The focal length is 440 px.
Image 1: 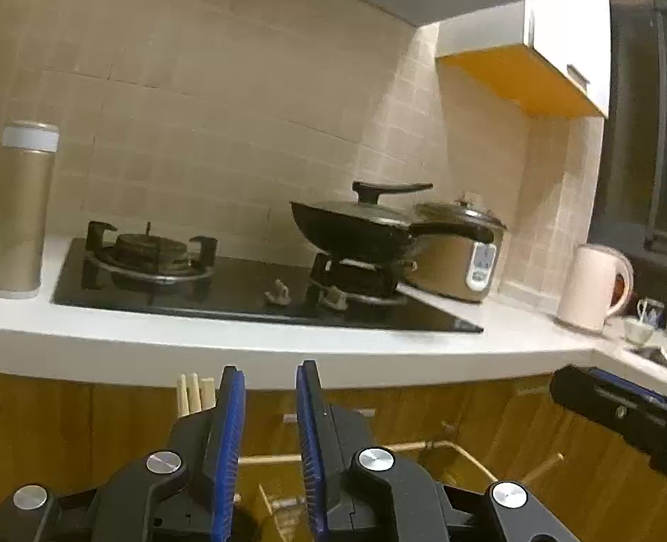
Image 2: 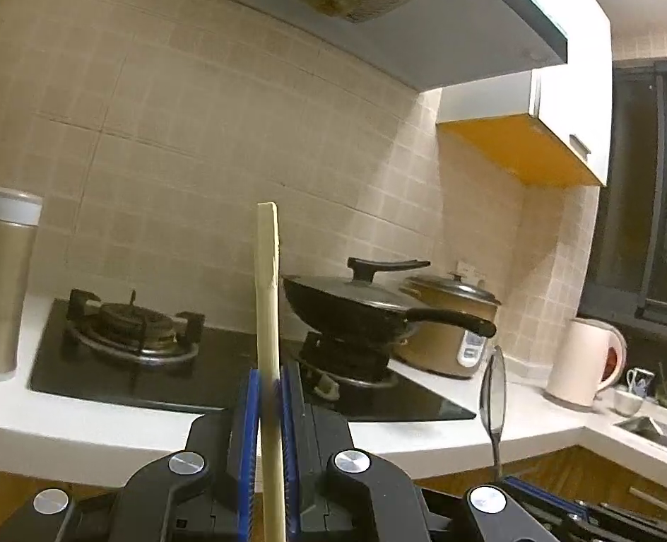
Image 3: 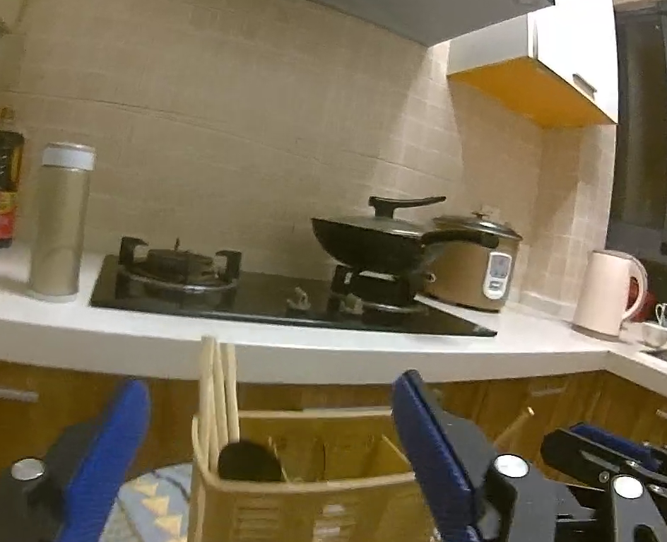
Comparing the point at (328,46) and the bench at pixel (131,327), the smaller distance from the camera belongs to the bench at pixel (131,327).
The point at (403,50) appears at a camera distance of 118.9 centimeters.
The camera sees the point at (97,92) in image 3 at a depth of 84.5 centimeters.
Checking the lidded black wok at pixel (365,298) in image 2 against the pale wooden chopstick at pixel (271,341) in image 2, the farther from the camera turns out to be the lidded black wok.
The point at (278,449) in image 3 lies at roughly 26.3 centimeters from the camera.
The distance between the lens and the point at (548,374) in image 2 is 141.8 centimeters.
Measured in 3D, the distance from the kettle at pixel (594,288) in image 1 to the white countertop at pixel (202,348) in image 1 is 106.7 centimeters.
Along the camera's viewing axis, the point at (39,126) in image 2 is 70.8 centimeters out.
